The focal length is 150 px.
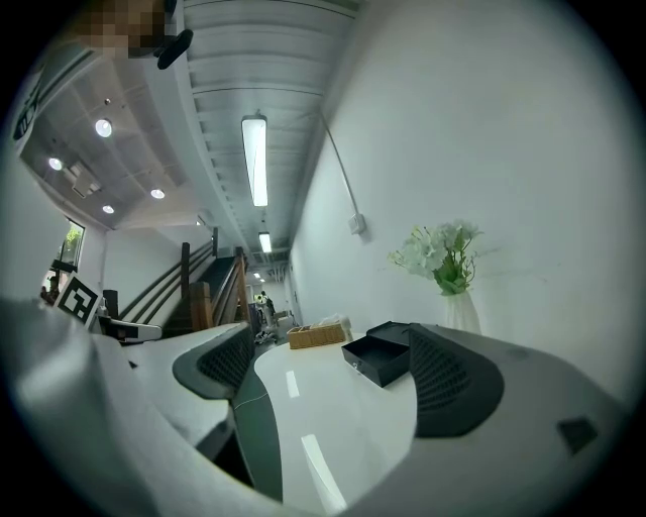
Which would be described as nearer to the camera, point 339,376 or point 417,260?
point 417,260

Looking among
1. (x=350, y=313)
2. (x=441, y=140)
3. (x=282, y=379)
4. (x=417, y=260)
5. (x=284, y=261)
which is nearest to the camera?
(x=417, y=260)

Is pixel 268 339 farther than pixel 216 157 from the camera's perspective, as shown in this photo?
Yes

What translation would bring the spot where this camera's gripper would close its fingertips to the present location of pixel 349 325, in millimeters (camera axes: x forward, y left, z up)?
(543, -119, -266)

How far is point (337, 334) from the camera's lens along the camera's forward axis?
741 mm

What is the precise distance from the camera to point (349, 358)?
0.452m

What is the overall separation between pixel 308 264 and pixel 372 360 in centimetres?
181.3

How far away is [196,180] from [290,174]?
1.215m

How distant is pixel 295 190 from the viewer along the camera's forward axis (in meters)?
2.383

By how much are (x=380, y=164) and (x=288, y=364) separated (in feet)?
3.114

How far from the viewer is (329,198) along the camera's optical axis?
1.163 m

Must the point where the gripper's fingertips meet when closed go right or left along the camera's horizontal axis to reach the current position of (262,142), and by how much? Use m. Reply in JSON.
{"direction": "left", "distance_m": 0.505}

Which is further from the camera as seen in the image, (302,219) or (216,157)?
(302,219)

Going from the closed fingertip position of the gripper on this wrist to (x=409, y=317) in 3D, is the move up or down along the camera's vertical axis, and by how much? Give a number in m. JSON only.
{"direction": "down", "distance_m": 0.194}

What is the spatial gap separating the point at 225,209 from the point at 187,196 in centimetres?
159.2

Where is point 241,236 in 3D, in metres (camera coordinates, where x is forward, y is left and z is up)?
(3.420, 2.017, 0.447)

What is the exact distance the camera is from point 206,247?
4.029m

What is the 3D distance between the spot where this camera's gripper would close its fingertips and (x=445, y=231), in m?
0.227

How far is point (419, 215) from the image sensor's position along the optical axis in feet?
1.491

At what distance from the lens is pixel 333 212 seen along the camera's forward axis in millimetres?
1128

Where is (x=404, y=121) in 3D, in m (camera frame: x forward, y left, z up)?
(0.409, -0.287, 0.484)

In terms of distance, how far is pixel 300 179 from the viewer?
2.114 meters

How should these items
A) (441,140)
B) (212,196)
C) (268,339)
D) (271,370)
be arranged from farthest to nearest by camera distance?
(268,339), (212,196), (271,370), (441,140)

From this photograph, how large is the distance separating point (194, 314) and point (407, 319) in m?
1.759

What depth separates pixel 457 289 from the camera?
21.7 cm

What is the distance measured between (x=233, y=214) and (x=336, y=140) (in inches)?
98.82

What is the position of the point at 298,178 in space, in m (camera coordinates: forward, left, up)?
(2.100, 0.395, 1.139)
